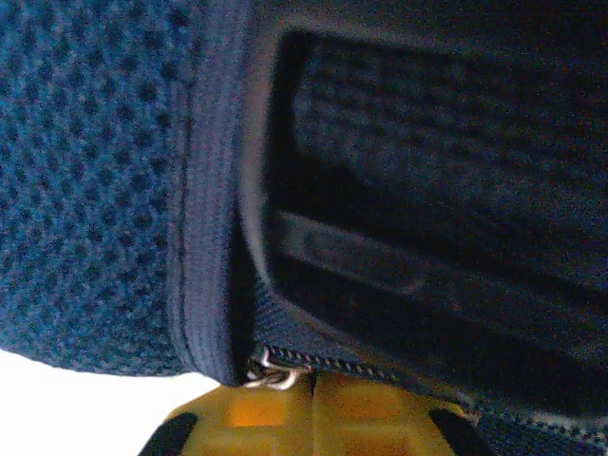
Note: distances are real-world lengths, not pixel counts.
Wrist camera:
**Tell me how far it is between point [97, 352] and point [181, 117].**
4.7 cm

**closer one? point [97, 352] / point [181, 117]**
point [181, 117]

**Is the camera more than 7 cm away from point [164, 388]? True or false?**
true

